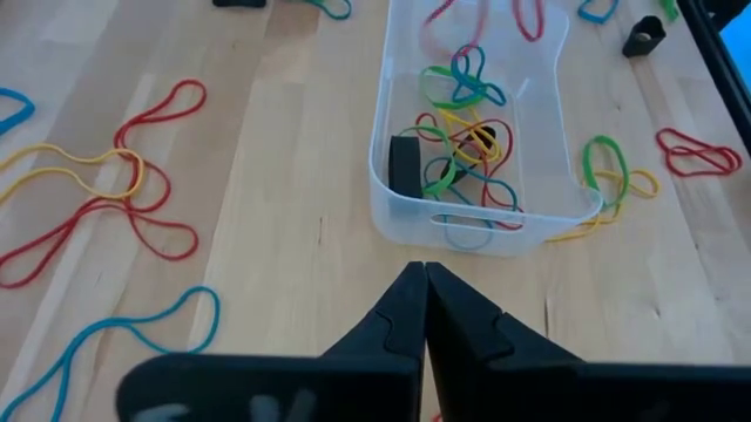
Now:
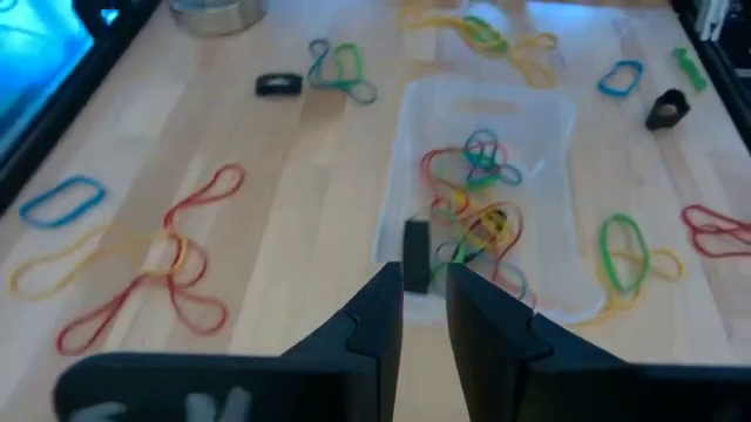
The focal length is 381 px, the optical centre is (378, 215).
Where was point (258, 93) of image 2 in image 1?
[216, 4]
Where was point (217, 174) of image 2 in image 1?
[175, 89]
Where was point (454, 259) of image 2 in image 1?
[444, 177]
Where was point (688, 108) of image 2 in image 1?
[663, 35]
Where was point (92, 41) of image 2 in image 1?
out of view
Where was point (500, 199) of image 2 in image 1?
[488, 117]
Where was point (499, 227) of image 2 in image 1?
[488, 145]
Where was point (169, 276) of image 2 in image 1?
[126, 199]
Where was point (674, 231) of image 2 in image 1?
[649, 153]
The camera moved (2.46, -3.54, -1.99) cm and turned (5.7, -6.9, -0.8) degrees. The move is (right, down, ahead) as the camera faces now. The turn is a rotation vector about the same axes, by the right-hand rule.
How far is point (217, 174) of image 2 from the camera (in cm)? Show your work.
Match in image 1: (175, 89)
Lens distortion: small
Without the rotation = (175, 89) rotated by (-5.7, 6.9, 0.8) degrees = (236, 133)
Parallax in y = 133 - 174 = -41 px
Pixels from centre = 133 - 215 = -82 px
Depth = (focal length * move down - pixels from centre * move ahead) / parallax = (381 * (-3.54) - (-82) * (-1.99)) / (-41) = (-1348.74 - 163.18) / (-41) = -1511.92 / (-41) = 36.9 cm
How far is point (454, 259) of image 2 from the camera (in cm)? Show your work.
Match in image 1: (444, 177)
Lens distortion: small
Without the rotation = (444, 177) rotated by (-5.7, 6.9, 0.8) degrees = (492, 216)
Parallax in y = 216 - 259 = -43 px
Pixels from centre = 216 - 215 = 1 px
Depth = (focal length * move down - pixels from centre * move ahead) / parallax = (381 * (-3.54) - 1 * (-1.99)) / (-43) = (-1348.74 - (-1.99)) / (-43) = -1346.75 / (-43) = 31.3 cm
